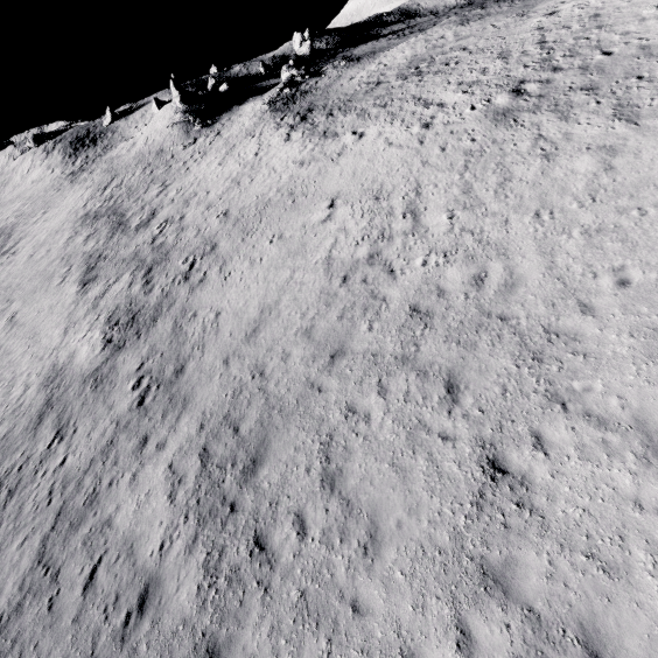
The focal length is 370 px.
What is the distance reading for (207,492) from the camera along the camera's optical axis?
10358 millimetres

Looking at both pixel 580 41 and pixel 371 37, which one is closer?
pixel 580 41

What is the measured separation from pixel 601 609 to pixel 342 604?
448 cm

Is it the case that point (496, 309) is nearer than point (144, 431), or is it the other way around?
point (496, 309)

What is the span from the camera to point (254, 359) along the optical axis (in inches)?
543

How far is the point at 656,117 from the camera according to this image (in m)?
13.7

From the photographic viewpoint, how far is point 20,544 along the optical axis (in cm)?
1124

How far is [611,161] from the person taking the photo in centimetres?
1323

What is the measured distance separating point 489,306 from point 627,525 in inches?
254

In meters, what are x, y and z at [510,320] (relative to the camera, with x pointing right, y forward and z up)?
(5.24, 10.78, 0.24)

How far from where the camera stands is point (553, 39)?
2187 centimetres

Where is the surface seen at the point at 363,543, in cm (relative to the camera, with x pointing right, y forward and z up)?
(75, 800, -468)

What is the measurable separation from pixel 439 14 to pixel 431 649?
107 meters

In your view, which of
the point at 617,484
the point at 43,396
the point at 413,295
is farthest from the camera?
the point at 43,396

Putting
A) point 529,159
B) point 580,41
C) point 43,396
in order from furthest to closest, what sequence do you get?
point 580,41, point 43,396, point 529,159

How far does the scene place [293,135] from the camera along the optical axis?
99.1 ft

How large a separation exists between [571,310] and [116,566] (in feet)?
45.7

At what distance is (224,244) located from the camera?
69.6 ft

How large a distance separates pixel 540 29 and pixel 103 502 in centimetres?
3387

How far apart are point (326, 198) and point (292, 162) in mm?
7434

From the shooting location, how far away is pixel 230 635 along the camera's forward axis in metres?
7.56

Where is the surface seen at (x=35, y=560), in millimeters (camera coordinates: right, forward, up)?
(-8495, 10627, -6720)

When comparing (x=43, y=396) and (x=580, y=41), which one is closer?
(x=43, y=396)
